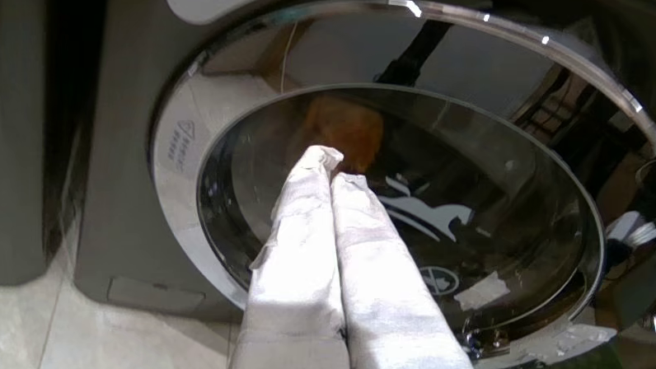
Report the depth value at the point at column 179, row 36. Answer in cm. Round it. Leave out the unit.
51
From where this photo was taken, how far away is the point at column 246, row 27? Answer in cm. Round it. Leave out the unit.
48
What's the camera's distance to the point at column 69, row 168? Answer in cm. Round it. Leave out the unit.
84
